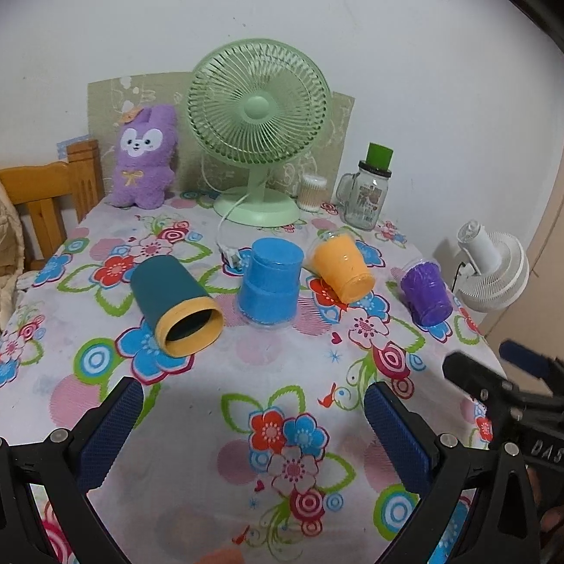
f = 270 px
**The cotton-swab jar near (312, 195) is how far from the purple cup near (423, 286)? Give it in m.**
0.323 m.

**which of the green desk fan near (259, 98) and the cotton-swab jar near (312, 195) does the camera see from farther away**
The cotton-swab jar.

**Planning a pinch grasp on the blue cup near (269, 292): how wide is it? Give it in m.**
0.058 m.

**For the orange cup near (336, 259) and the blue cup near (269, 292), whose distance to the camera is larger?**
The orange cup.

